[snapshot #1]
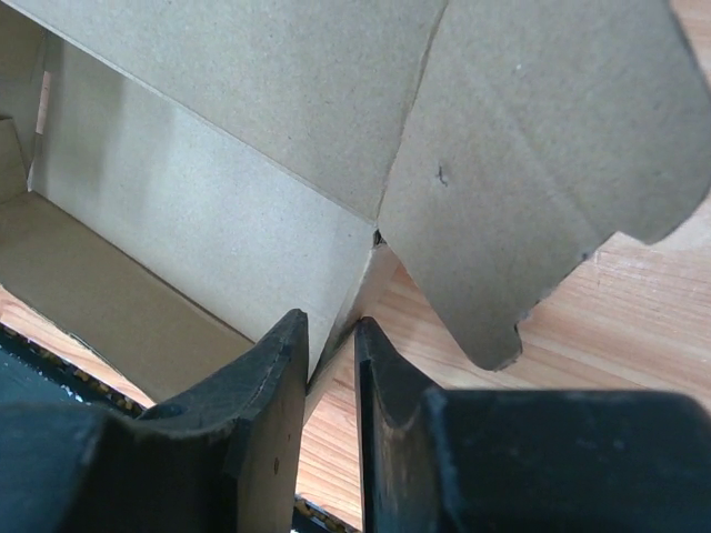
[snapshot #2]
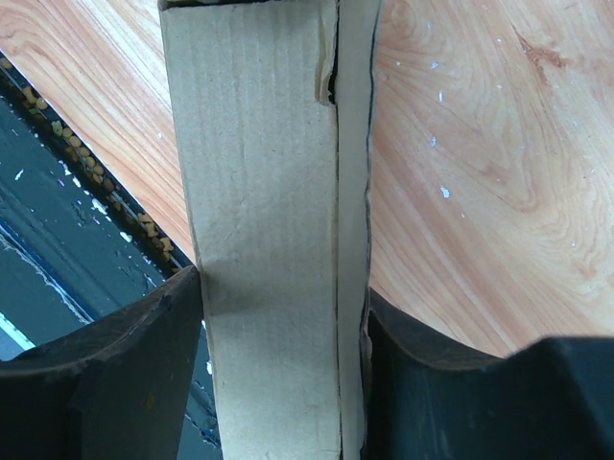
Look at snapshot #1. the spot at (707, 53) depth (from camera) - 5.0 inches
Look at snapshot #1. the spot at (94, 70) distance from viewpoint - 8.0 inches
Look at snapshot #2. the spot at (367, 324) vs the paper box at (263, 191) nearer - The spot at (367, 324)
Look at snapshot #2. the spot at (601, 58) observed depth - 7.2 inches
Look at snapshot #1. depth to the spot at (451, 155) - 3.7 inches
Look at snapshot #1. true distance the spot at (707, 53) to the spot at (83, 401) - 12.6 inches
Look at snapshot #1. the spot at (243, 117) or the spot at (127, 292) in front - The spot at (243, 117)
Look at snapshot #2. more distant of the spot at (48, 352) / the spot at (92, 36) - The spot at (92, 36)
